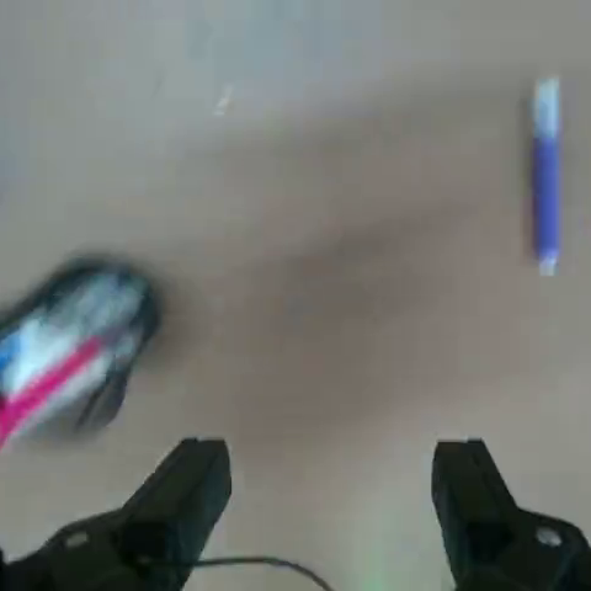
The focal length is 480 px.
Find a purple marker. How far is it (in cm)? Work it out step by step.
Pixel: (547, 166)
Endpoints: (547, 78), (547, 275)
Span in pixels = 275 - 78 = 197 px
True span ≈ 15.0 cm
Depth = focal length × true span / span in pixels = 480 × 15.0 / 197 = 36.5 cm
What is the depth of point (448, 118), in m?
0.331
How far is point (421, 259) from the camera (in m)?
0.375
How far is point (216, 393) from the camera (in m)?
0.409
